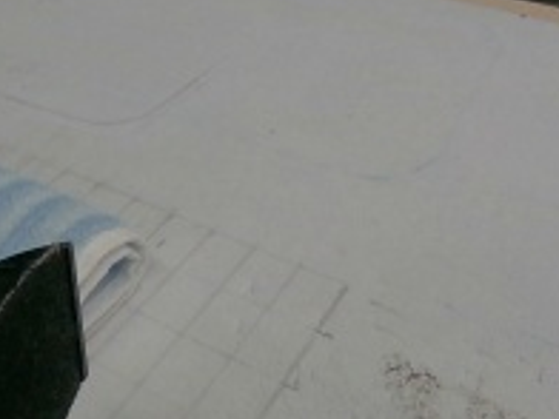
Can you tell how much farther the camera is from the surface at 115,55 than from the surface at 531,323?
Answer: 14.4 centimeters
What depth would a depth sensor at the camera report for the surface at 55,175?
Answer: 27.2 centimeters
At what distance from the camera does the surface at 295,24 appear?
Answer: 38.7 centimeters
